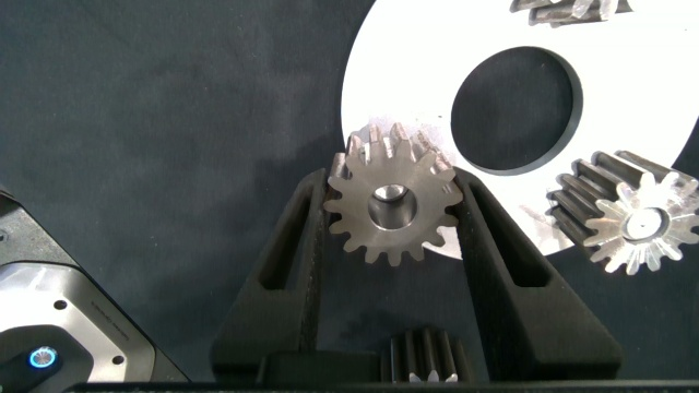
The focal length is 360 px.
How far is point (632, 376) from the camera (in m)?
0.196
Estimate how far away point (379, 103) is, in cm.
13.8
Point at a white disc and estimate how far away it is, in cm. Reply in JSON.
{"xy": [426, 39], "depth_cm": 12.7}
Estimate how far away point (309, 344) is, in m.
0.077
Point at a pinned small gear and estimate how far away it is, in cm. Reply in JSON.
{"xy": [627, 200], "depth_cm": 12.0}
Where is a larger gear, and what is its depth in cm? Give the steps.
Location: (391, 174)
Endpoints: (329, 182), (447, 206)
Span in pixels = √((447 - 329)² + (206 - 182)²) = 120 px
Actual span ≈ 3.6 cm
Depth = focal length · actual span / span in pixels = 360 · 3.6 / 120 = 10.8 cm
